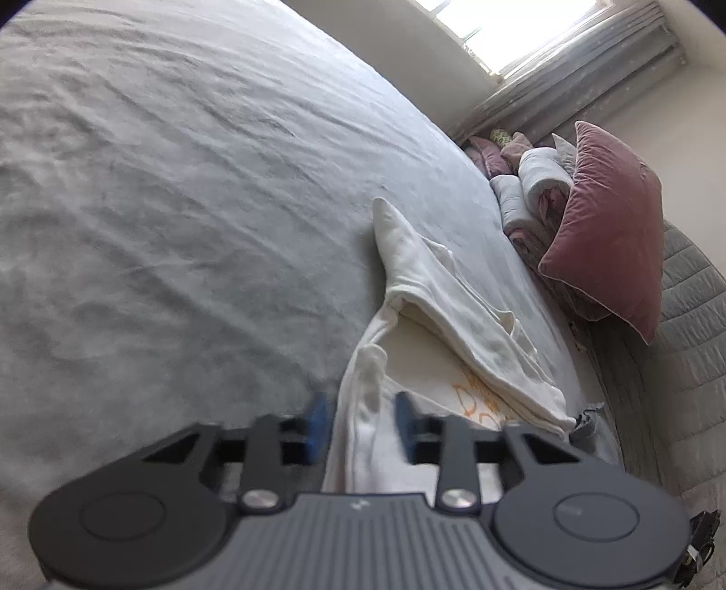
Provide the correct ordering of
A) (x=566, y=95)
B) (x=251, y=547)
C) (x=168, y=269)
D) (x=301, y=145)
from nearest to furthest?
1. (x=251, y=547)
2. (x=168, y=269)
3. (x=301, y=145)
4. (x=566, y=95)

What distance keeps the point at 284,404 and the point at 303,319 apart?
52 mm

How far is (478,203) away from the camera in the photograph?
0.790 meters

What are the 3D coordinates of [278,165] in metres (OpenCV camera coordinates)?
(-0.065, -0.123, 0.244)

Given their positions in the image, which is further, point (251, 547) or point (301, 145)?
point (301, 145)

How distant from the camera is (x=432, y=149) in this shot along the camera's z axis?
75.4 cm

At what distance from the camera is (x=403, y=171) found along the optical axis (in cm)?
46.6

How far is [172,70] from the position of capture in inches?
8.17

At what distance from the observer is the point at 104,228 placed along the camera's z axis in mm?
119

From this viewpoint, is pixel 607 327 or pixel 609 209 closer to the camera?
pixel 609 209

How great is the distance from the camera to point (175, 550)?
0.042 metres

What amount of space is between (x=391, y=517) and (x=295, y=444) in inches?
1.67

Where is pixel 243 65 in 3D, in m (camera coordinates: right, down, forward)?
(-0.140, -0.306, 0.303)

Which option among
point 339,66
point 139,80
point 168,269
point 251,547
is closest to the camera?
point 251,547

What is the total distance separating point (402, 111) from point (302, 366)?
2.978 feet

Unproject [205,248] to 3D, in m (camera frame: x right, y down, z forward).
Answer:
(-0.080, -0.037, 0.159)

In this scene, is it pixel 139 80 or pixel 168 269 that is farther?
pixel 139 80

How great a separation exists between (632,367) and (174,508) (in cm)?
111.3

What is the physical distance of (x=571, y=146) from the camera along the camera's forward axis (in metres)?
0.907

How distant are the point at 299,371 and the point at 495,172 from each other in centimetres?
160.0

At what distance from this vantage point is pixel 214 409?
12.4 centimetres

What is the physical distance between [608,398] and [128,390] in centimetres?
106.2

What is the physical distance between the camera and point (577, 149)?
2.612 ft
